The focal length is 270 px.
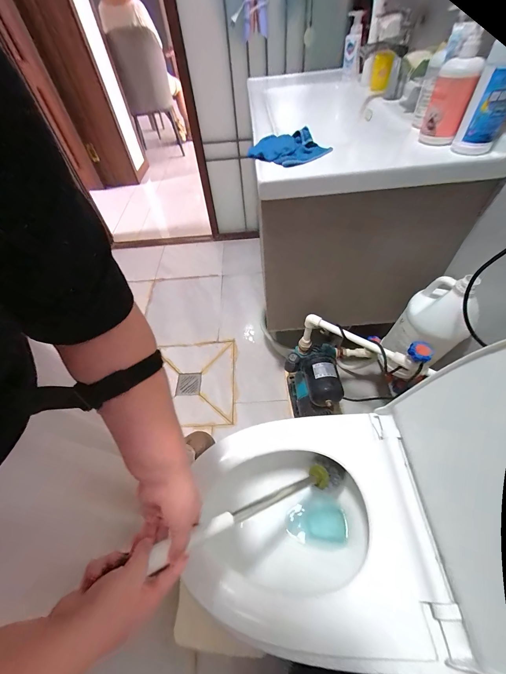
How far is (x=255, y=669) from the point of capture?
0.63m

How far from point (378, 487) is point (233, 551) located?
0.31 metres

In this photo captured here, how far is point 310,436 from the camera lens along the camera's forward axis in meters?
0.58

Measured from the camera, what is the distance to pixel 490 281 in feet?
1.72

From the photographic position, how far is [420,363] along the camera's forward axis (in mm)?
656

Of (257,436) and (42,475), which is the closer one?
(42,475)

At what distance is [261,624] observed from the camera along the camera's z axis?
0.42m

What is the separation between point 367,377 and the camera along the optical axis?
1096 millimetres

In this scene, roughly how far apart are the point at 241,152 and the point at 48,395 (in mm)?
1395

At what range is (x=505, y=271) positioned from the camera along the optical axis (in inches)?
19.33

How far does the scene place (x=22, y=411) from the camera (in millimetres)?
345

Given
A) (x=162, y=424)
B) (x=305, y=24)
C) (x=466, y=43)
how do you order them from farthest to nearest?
(x=305, y=24) > (x=466, y=43) > (x=162, y=424)

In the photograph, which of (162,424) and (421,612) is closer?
(162,424)

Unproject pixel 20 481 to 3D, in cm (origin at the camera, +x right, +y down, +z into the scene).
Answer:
(-31.1, 19.3, 36.0)

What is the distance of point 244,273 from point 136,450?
5.006ft

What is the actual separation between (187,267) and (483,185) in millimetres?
1383

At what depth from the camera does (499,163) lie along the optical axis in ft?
1.73

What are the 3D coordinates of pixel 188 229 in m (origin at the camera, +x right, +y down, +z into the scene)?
(-0.602, -1.011, 2.525)

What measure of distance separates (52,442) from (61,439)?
0.01 meters

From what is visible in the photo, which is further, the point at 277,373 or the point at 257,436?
the point at 277,373

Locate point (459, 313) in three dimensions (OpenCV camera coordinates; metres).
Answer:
(0.440, -0.051, 0.574)

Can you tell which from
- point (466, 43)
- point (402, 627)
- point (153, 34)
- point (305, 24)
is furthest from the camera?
point (153, 34)

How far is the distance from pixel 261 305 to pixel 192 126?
894 millimetres
